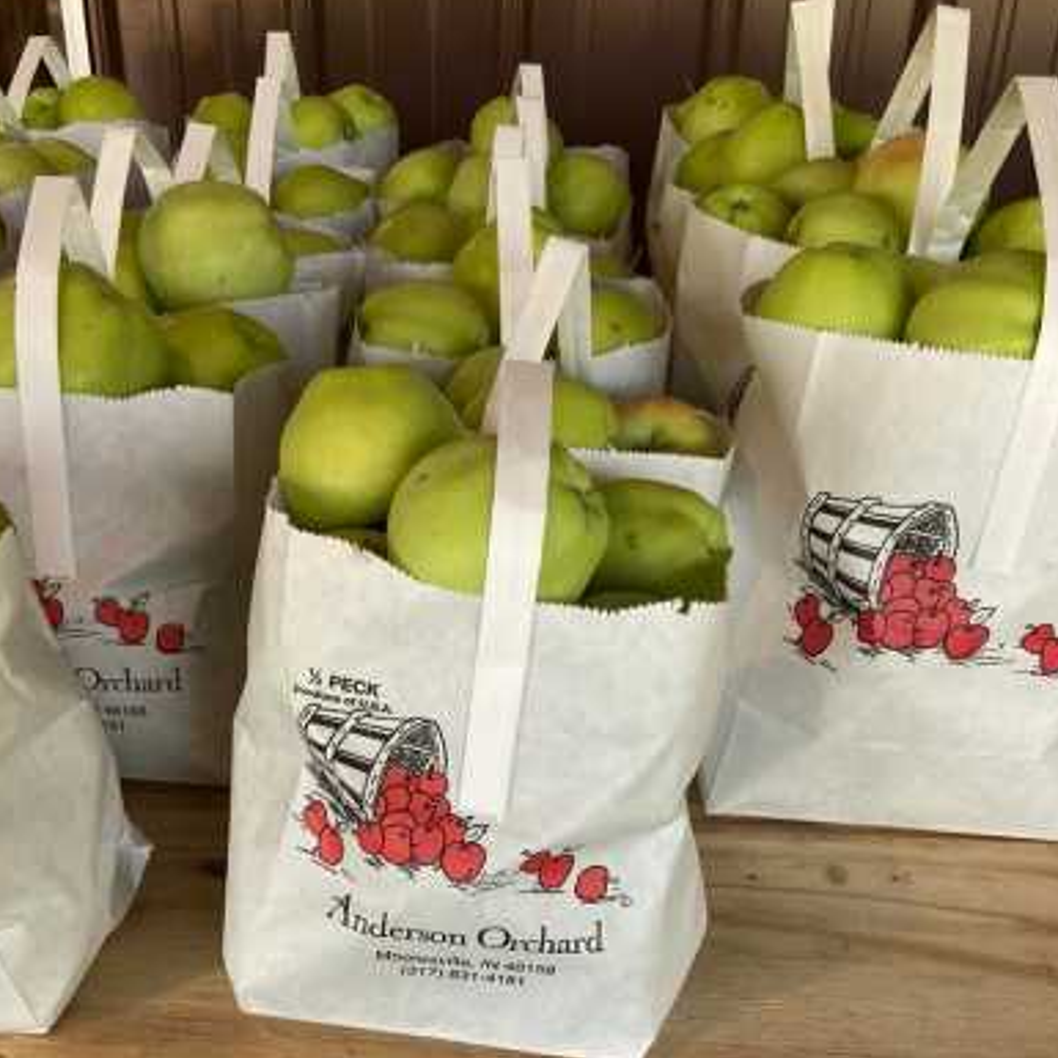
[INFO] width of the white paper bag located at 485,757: 0.16 m
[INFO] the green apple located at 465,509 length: 0.07 m
